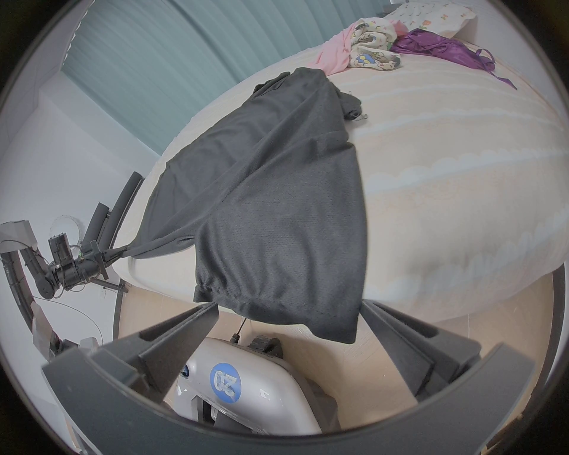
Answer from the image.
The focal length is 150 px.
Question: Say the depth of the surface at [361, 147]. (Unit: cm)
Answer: 12.6 cm.

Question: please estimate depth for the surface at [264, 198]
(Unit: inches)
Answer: 5.4 in.

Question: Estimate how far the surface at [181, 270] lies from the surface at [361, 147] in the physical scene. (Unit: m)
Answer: 0.248 m.

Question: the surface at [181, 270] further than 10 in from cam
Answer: No.

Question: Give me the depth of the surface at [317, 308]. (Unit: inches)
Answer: 3.6 in.

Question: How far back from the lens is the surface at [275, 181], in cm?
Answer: 13.8 cm.

